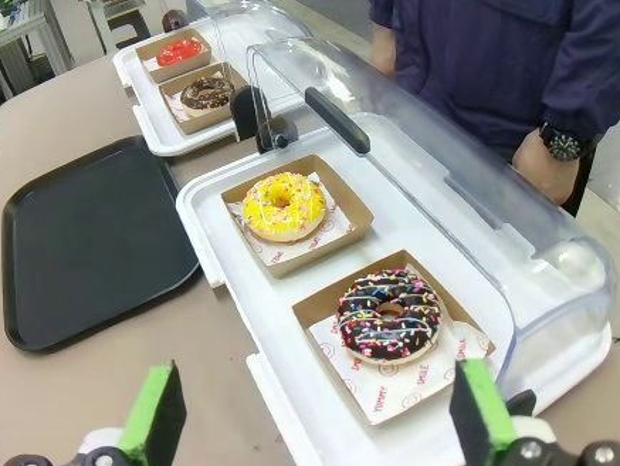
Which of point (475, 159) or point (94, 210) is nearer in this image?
point (475, 159)

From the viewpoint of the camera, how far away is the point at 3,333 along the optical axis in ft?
1.92

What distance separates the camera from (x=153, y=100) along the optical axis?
920 mm

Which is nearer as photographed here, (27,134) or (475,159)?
(475,159)

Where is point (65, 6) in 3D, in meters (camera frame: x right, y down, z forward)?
(-0.980, -0.913, 1.792)

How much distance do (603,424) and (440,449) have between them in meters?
0.15

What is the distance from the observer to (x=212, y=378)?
1.559 ft

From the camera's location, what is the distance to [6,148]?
0.95 metres

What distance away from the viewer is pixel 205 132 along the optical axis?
754 mm

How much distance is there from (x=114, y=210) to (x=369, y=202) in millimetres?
372

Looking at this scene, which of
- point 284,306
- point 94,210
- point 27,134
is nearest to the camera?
point 284,306

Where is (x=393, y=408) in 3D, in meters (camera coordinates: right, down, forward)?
(0.068, 0.141, 0.399)

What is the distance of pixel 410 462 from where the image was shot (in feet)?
1.22

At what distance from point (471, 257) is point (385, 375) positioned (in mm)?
141

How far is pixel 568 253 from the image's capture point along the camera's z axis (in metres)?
0.35

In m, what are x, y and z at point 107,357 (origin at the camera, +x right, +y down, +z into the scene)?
(-0.219, 0.136, 0.522)

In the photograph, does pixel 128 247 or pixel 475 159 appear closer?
pixel 475 159

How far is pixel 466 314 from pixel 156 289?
1.115ft

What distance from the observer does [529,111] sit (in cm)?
59.5

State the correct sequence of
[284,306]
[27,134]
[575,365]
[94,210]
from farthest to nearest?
[27,134] → [94,210] → [284,306] → [575,365]

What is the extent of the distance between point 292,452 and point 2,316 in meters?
0.46

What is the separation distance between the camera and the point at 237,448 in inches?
16.48

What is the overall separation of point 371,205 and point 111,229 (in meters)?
0.36
